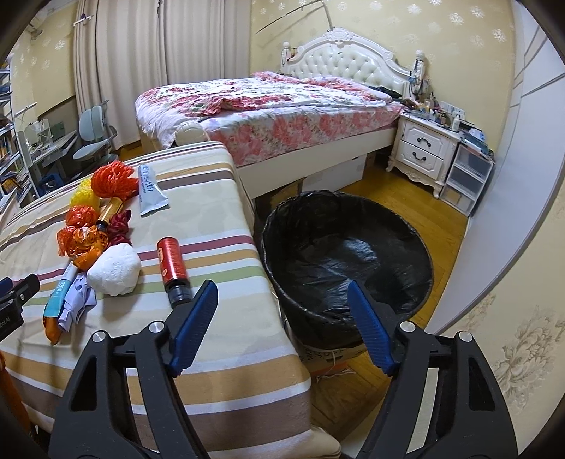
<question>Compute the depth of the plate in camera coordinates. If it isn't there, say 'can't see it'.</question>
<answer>can't see it</answer>
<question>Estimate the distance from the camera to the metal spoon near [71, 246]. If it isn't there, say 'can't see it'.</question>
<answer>can't see it</answer>
<question>I'd like the distance from the camera to the black-lined round bin. If it isn't there, say 'can't see it'.</question>
<answer>415 mm</answer>
<question>In the actual world, the spot at pixel [202, 204] is how far from the floral-quilted bed near [275, 109]? If it isn't there, say 'can't see it'.</question>
<answer>695 mm</answer>
